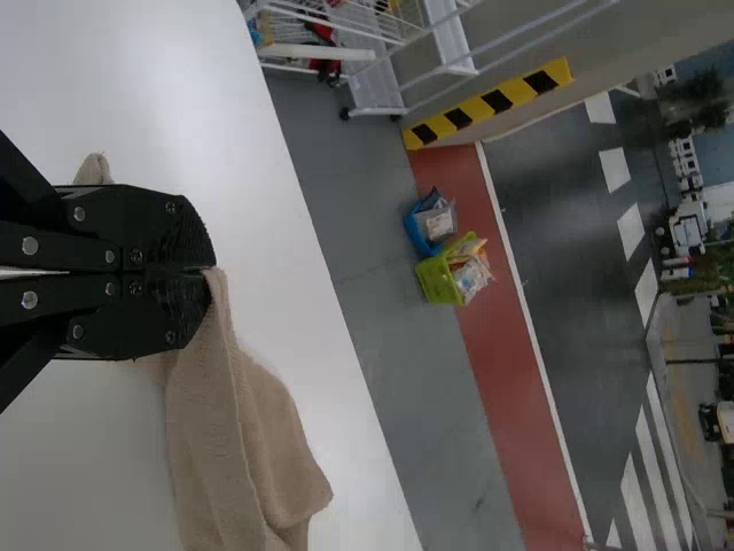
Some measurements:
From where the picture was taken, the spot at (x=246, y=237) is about 0.45 m away.
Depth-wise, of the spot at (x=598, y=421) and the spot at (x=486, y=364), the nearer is the spot at (x=486, y=364).
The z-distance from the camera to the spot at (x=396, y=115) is 2.20 m.
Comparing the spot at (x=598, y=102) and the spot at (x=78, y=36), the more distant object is the spot at (x=598, y=102).
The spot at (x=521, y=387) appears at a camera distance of 2.75 m.
